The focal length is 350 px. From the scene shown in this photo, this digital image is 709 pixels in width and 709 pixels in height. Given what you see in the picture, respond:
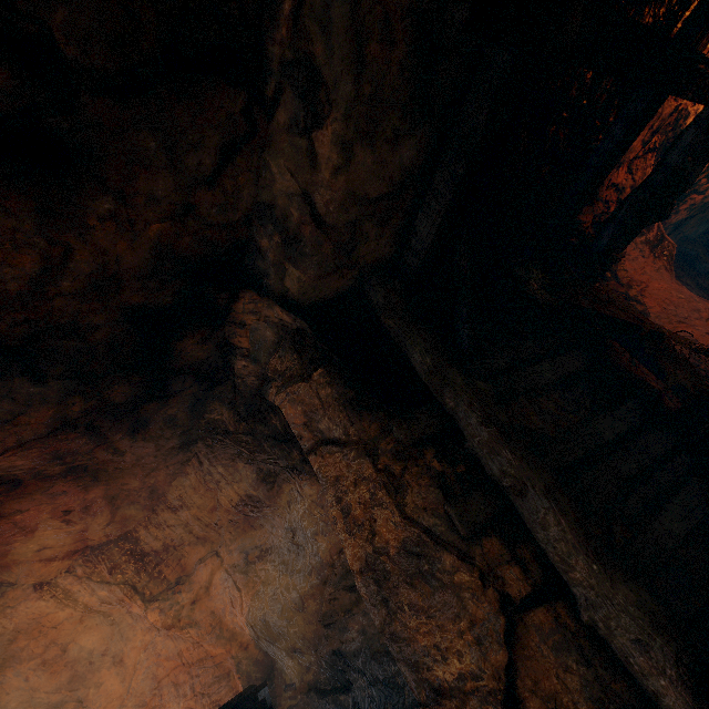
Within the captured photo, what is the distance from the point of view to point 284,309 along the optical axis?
3.54m

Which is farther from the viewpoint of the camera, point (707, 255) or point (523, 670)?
point (707, 255)

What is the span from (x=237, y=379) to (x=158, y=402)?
0.98 metres

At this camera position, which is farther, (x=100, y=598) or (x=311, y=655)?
(x=100, y=598)

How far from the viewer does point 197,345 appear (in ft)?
13.6

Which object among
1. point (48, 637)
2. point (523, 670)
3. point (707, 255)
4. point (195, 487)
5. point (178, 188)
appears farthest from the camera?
point (707, 255)

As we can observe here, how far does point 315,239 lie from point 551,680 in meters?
3.37

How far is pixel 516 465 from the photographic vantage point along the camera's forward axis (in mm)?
2361

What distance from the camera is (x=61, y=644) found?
6734mm

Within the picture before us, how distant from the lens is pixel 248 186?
292 cm

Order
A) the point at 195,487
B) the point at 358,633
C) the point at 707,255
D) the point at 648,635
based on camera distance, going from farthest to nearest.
the point at 707,255, the point at 195,487, the point at 358,633, the point at 648,635

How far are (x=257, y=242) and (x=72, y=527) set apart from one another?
5684mm

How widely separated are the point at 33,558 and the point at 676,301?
1127cm

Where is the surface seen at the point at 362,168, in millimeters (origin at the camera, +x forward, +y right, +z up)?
(2691, 63, 1409)

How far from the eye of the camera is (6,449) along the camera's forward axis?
11.5ft

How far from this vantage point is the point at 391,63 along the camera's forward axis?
7.32 feet

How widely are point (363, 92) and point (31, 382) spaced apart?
11.9ft

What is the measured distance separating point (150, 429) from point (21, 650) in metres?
5.78

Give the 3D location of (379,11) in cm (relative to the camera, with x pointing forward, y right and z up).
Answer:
(201, 14, 195)

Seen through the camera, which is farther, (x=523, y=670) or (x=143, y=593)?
(x=143, y=593)

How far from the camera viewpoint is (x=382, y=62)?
221 cm

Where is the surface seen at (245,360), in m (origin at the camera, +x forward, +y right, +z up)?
(4.33, -1.33, -0.07)

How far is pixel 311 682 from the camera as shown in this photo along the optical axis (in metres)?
5.67
